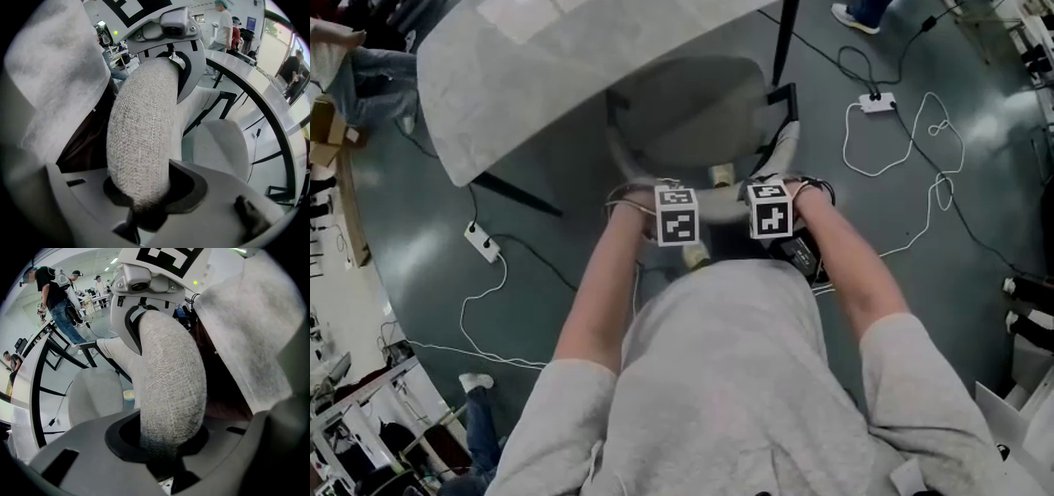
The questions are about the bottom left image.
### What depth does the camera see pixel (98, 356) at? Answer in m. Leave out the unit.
1.018

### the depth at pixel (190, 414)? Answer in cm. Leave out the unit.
6.9

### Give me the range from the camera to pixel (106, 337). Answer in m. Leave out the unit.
1.219

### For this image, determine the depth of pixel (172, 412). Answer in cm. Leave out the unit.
7.1

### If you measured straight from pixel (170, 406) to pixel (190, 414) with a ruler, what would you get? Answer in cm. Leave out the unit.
2.5

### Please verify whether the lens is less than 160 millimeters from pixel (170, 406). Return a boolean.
true

